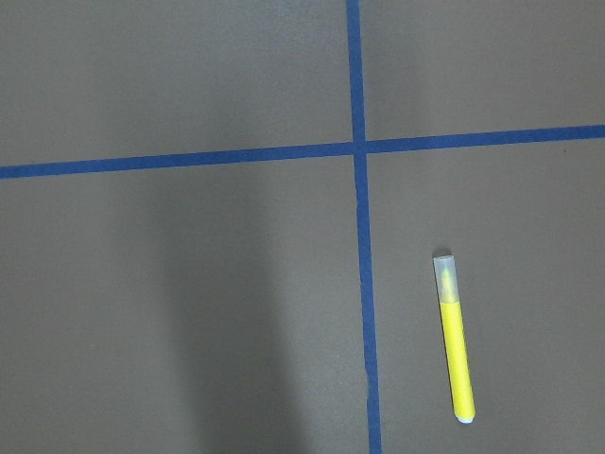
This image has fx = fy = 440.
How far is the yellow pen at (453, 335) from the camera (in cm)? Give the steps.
Real span ≈ 13.4 cm
Opposite edges: (443, 256), (466, 423)
Apparent span = √((466 − 443)² + (423 − 256)²) = 169 px
Depth = focal length × real span / apparent span = 440 × 13.4 / 169 = 34.9 cm
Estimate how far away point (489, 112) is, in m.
0.34
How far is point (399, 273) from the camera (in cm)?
35.3
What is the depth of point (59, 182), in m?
0.36
